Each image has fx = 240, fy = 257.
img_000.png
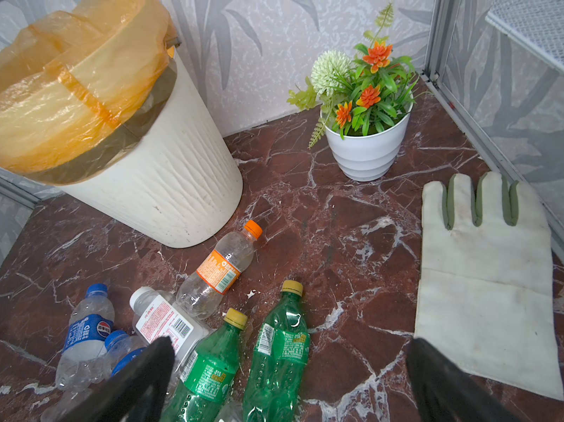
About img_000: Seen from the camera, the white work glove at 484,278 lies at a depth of 11.2 inches.
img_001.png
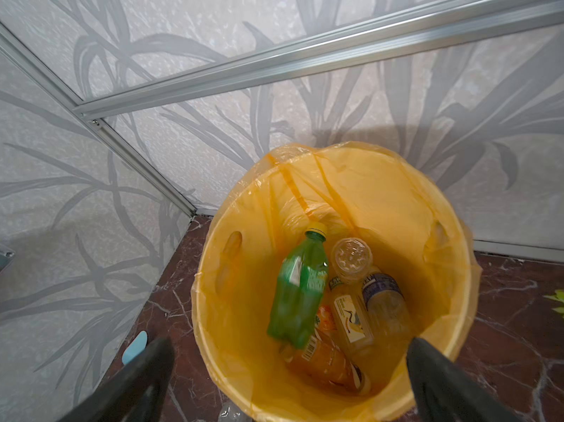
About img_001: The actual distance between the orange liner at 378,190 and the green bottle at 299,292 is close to 6.4 inches.
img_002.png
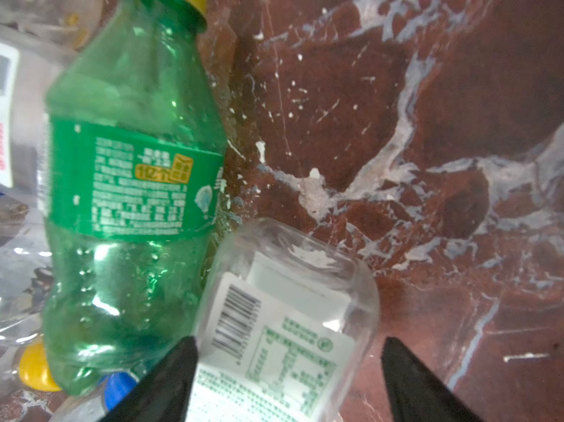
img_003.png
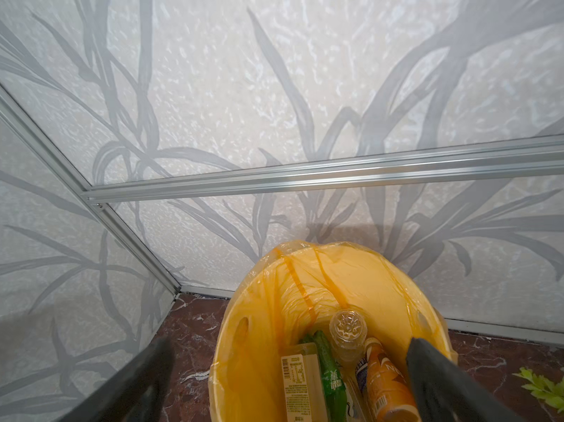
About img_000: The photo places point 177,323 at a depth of 13.5 inches.
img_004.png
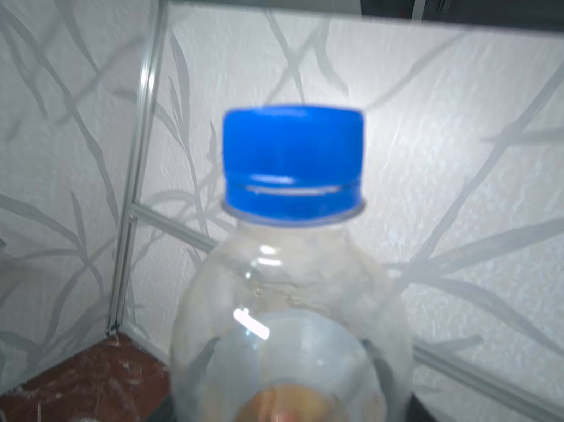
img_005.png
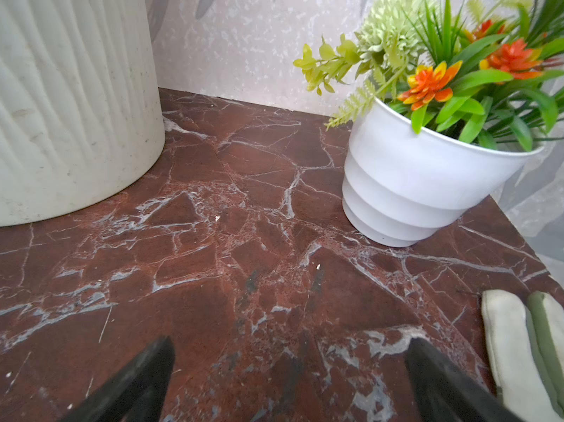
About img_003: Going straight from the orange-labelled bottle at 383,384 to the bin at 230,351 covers 8.7 inches.
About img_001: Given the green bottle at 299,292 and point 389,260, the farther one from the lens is point 389,260.
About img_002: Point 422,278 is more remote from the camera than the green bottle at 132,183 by 1.4 inches.
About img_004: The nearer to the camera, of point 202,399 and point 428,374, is point 202,399.
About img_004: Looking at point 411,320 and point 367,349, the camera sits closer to point 367,349.
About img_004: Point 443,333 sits 18.5 inches from the camera.
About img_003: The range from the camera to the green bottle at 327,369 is 16.1 inches.
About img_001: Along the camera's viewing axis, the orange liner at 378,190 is 11.7 inches out.
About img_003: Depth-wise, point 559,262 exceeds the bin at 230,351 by 2.3 inches.
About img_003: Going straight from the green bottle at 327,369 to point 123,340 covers 24.9 inches.
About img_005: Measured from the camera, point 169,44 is 14.7 inches away.
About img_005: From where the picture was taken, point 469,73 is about 5.2 inches away.
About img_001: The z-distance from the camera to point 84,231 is 24.5 inches.
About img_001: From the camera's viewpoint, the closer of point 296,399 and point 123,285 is point 296,399.
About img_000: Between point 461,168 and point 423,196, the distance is 3.3 inches.
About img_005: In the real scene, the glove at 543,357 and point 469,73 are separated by 7.5 inches, point to point.
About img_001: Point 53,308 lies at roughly 23.0 inches from the camera.
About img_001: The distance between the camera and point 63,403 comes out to 24.1 inches.
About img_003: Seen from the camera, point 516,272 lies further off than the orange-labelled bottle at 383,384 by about 2.7 inches.
